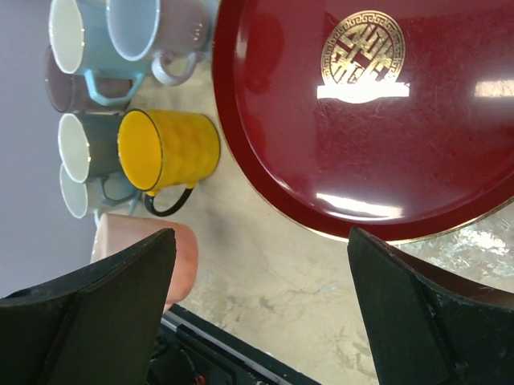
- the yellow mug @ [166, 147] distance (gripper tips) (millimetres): 199
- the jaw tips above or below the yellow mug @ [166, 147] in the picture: below
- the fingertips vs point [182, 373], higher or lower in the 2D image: higher
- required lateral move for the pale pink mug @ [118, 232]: left
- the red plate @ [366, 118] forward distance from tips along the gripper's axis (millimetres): 137
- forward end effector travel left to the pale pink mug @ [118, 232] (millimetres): 71
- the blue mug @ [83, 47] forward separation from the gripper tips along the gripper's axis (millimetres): 237
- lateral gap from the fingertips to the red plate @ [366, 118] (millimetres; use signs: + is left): -87
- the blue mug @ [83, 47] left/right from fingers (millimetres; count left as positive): 182
